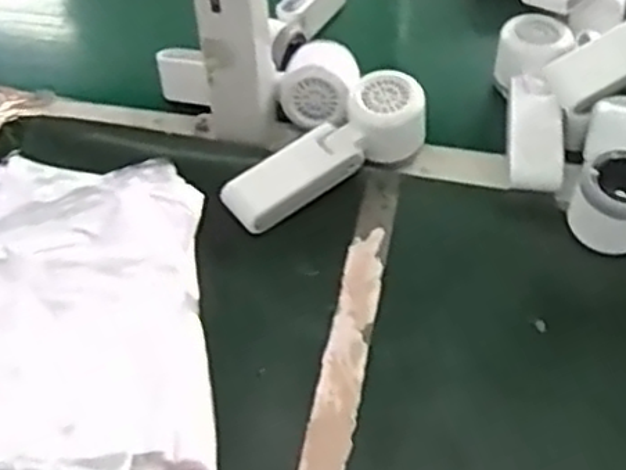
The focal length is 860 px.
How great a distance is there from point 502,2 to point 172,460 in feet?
1.796

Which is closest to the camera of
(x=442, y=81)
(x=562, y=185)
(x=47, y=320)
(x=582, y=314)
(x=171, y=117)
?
(x=47, y=320)

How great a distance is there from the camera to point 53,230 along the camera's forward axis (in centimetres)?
55.9

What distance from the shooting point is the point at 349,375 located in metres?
0.549

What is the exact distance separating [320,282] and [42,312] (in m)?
0.184

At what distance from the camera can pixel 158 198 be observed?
1.888 ft

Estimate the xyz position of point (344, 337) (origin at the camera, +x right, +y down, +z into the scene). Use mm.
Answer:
(21, 68, 565)

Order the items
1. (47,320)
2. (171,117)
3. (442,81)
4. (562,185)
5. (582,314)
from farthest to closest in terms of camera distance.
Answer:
1. (442,81)
2. (171,117)
3. (562,185)
4. (582,314)
5. (47,320)

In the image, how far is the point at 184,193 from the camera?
0.586m

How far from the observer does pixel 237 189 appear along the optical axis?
0.622 meters

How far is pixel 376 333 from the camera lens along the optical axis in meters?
0.570

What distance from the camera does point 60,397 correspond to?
19.16 inches

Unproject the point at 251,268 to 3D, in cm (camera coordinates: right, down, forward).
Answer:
(-4.3, 2.4, 60.7)

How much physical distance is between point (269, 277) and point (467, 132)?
0.250 metres

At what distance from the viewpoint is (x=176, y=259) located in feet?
1.813

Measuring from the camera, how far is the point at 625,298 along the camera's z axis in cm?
58.0

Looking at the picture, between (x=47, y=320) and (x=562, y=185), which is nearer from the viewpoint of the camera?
(x=47, y=320)

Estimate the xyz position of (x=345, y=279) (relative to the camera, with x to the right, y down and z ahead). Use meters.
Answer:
(0.023, 0.031, 0.593)

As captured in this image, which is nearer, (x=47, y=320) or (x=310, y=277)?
(x=47, y=320)

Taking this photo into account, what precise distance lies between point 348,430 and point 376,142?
22.5 cm

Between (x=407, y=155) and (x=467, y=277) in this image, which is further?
(x=407, y=155)

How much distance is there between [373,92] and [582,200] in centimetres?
17.3

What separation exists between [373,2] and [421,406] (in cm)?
47.9
